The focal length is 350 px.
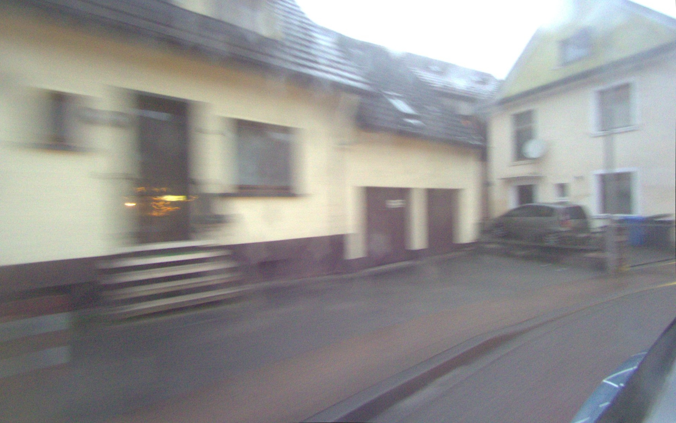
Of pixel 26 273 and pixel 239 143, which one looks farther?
pixel 239 143

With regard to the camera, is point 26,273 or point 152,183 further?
point 152,183

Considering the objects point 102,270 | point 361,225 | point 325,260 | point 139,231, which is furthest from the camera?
point 361,225

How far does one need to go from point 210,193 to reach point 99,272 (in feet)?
6.35

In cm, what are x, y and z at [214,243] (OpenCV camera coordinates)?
(-203, 58, 597)

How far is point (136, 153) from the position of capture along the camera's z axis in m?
5.49

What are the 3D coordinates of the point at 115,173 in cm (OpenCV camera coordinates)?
(-315, -46, 505)

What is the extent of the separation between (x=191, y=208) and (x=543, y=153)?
1552 centimetres

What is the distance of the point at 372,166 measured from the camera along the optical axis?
338 inches

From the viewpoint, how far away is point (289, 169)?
7493 mm

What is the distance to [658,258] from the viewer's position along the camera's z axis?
9902mm

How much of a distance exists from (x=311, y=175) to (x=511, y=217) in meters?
10.7

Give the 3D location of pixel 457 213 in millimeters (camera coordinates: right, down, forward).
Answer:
(4062, 196, 11429)

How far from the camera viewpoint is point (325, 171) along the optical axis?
7.64 m

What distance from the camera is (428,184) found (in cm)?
1008

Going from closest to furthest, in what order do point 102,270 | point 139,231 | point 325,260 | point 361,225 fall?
1. point 102,270
2. point 139,231
3. point 325,260
4. point 361,225

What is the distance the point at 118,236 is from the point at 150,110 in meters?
1.99

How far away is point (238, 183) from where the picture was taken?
646 cm

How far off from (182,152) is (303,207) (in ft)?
8.19

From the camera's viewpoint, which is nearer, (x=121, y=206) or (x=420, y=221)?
(x=121, y=206)

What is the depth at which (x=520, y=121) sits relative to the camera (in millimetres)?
17209

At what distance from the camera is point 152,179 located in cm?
566

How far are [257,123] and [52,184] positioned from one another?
332 cm
